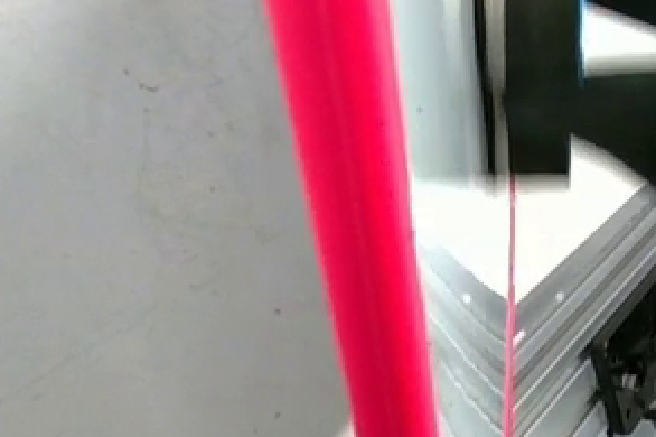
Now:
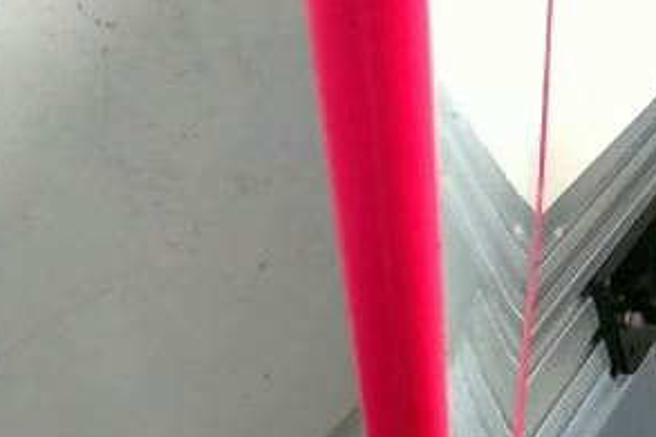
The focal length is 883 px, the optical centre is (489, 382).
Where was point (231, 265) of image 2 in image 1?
[249, 309]
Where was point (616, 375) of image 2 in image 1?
[613, 435]
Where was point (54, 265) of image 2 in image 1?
[89, 300]
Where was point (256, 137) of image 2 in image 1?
[277, 194]
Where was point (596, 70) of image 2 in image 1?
hidden
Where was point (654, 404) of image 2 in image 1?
out of view
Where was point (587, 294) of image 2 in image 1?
[586, 356]
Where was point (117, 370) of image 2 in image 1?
[139, 400]
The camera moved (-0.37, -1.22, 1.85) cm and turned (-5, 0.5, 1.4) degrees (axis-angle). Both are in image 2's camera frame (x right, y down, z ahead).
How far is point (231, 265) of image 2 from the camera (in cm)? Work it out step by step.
In image 1: (249, 309)
Lens distortion: small
With the camera's turn undone = (249, 309) rotated by (5, -0.5, -1.4) degrees = (235, 236)
Disparity in y = 236 − 265 = -29 px
Pixels from centre = 236 − 382 = -146 px
Depth = (focal length × move down − pixels from centre × move ahead) / disparity = (883 × (-1.22) − (-146) × 1.85) / (-29) = (-1077.26 − (-270.1)) / (-29) = -807.16 / (-29) = 27.8 cm
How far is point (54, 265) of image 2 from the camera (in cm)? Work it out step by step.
In image 1: (89, 300)
Lens distortion: small
With the camera's turn undone = (89, 300) rotated by (5, -0.5, -1.4) degrees = (72, 231)
Disparity in y = 231 − 265 = -34 px
Pixels from centre = 231 − 382 = -151 px
Depth = (focal length × move down − pixels from centre × move ahead) / disparity = (883 × (-1.22) − (-151) × 1.85) / (-34) = (-1077.26 − (-279.35)) / (-34) = -797.91 / (-34) = 23.5 cm
